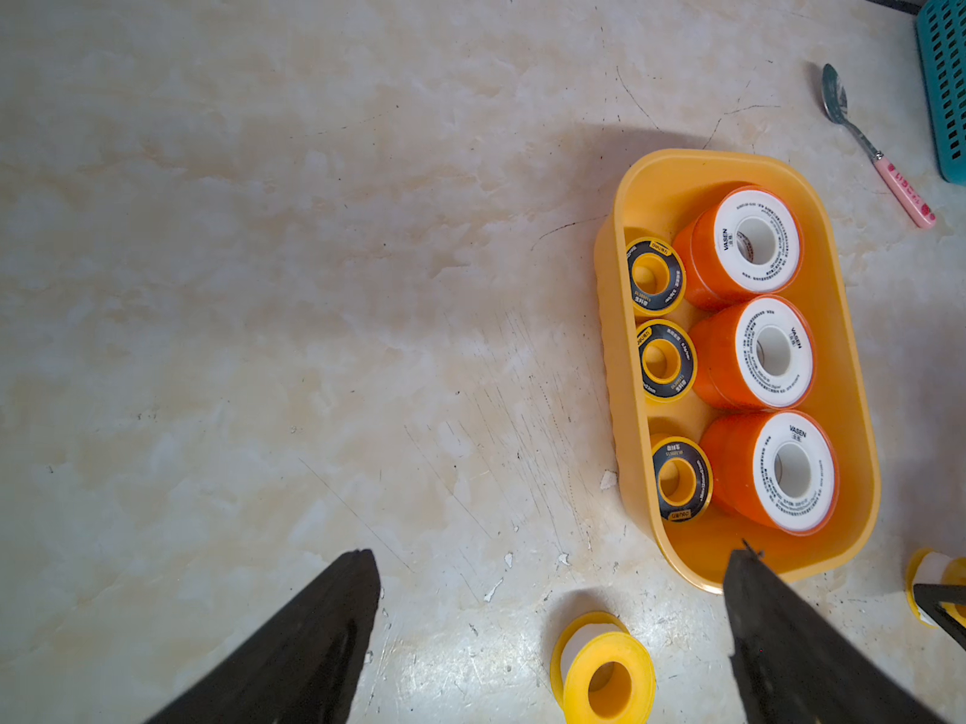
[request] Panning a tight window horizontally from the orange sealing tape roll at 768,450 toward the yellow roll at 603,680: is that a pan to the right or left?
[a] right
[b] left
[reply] [b]
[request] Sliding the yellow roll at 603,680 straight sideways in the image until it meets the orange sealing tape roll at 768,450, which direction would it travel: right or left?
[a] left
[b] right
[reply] [b]
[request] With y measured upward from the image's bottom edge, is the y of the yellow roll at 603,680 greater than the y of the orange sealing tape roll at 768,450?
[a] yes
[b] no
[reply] [b]
